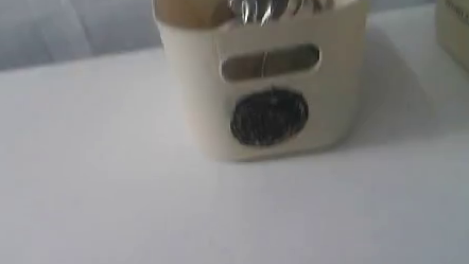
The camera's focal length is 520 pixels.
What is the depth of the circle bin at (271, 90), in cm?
43.2
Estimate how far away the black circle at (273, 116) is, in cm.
43.4
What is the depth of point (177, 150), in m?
0.53
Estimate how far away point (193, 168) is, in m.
0.50
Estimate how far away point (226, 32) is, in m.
0.39
